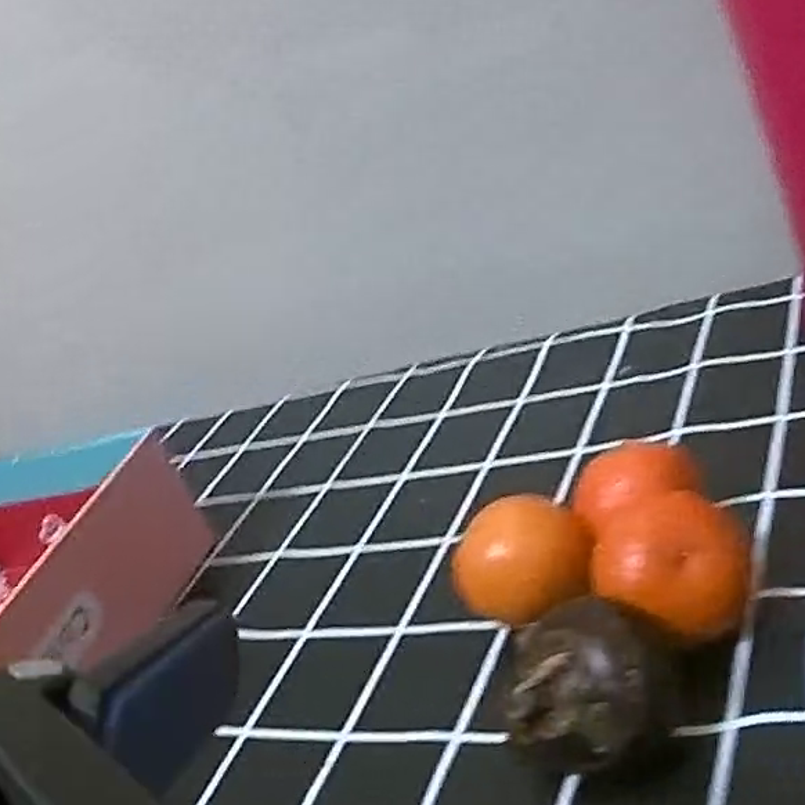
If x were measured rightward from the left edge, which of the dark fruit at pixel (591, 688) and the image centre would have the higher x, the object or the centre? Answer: the object
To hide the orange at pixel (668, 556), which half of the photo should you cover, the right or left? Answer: right
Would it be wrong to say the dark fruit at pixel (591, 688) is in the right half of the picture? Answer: no
